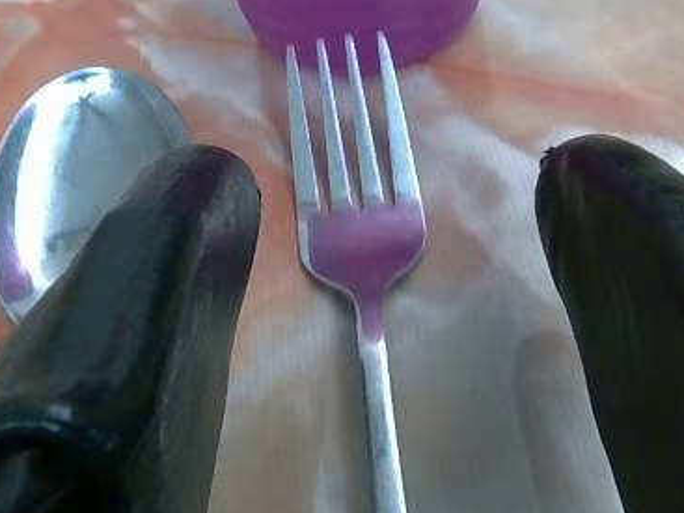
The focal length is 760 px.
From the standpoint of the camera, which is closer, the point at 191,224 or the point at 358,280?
the point at 191,224

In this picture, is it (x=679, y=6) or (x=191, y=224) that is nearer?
(x=191, y=224)

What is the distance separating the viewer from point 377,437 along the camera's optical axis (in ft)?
0.376

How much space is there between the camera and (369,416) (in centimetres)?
11.7

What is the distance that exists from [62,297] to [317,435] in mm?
60

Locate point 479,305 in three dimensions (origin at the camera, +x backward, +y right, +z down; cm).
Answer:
(-12.6, 2.3, 0.8)

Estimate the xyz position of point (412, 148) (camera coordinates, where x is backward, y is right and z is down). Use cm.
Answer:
(-15.0, 1.4, -2.2)

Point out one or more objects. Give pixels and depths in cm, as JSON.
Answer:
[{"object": "spoon", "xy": [71, 185], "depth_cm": 13.2}, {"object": "fork", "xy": [360, 269], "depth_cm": 13.2}]

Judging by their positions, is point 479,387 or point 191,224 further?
point 479,387

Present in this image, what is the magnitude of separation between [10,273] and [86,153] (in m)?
0.025

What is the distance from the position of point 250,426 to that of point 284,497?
0.013 meters

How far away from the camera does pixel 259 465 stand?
11.6 cm

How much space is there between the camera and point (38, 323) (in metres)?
0.065

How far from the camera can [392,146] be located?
147 mm

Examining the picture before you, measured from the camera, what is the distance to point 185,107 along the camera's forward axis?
0.547 ft

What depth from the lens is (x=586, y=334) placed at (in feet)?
0.325

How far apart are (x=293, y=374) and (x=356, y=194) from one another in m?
0.039

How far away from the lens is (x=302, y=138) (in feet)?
0.504
